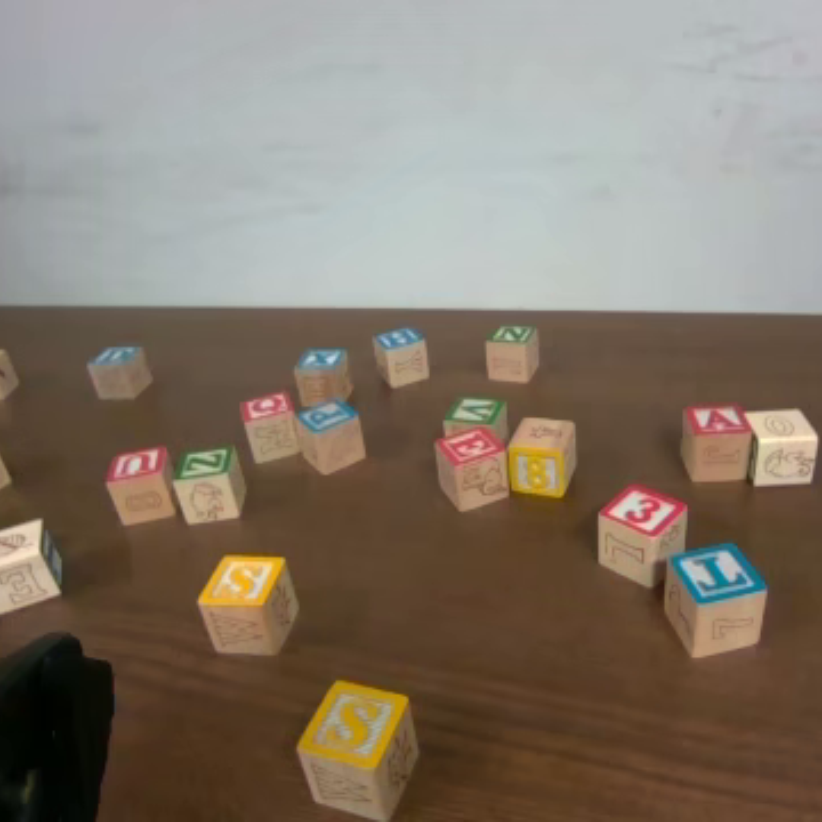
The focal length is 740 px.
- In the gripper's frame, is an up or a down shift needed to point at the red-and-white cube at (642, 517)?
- Down
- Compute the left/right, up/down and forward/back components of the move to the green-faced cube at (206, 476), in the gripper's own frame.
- 13.9 cm to the left, 13.1 cm down and 28.1 cm forward
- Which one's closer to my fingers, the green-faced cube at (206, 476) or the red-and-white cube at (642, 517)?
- The red-and-white cube
